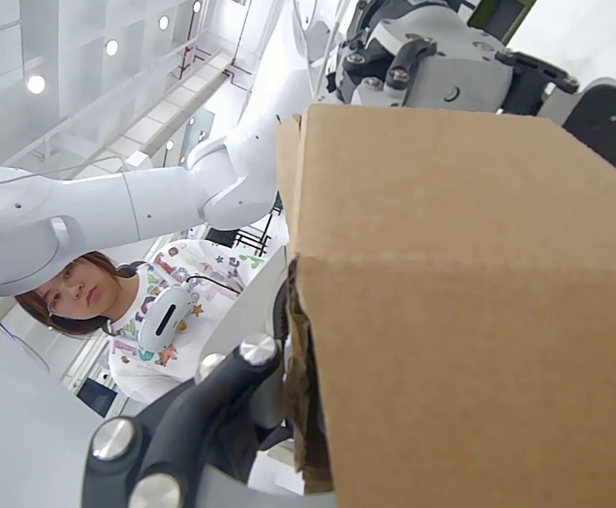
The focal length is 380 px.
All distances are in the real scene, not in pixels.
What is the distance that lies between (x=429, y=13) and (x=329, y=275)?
0.658ft

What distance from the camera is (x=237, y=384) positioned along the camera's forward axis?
7.8 centimetres

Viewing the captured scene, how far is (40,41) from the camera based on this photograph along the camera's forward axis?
13.498 ft

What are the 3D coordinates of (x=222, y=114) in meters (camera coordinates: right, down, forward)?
(-1.305, -2.151, 5.700)

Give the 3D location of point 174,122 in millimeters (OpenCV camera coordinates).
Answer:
(-1967, -1961, 5528)

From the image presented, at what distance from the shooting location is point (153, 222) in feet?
1.51

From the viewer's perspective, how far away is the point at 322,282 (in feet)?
0.20

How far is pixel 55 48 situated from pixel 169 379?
4.94m

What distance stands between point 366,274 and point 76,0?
5642 millimetres

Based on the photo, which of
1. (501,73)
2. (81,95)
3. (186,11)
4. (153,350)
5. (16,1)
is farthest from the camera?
(186,11)

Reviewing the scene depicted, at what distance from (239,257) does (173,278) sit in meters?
0.16

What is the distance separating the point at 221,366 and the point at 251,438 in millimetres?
16

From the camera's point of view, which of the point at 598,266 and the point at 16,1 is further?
the point at 16,1

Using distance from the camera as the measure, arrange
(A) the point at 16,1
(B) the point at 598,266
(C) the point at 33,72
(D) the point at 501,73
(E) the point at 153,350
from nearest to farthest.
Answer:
(B) the point at 598,266 → (D) the point at 501,73 → (E) the point at 153,350 → (A) the point at 16,1 → (C) the point at 33,72

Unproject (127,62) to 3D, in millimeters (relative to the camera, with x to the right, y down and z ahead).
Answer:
(-2527, -2695, 5155)

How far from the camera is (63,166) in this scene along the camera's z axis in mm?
4838

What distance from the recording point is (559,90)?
6.51 inches

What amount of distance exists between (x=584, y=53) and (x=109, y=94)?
5890 mm

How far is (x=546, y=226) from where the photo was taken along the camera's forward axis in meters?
0.07

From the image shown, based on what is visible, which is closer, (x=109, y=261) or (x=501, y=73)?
(x=501, y=73)

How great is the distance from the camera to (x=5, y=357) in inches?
12.84

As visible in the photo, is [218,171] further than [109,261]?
No

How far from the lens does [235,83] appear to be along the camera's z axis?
5.57m
